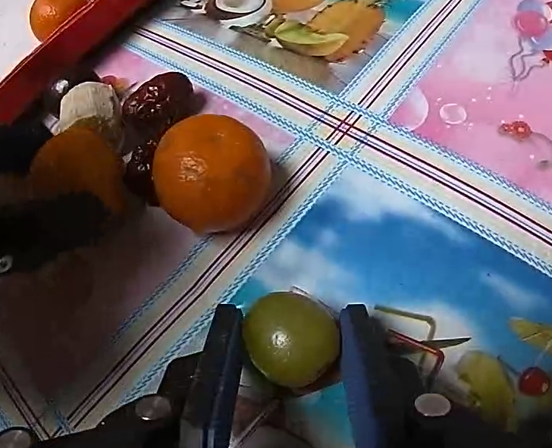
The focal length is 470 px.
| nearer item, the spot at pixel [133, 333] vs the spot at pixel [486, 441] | spot at pixel [486, 441] |
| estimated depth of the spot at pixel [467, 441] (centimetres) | 6.7 |
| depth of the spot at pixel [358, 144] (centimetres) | 16.1 |
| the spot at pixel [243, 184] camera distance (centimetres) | 13.6 |
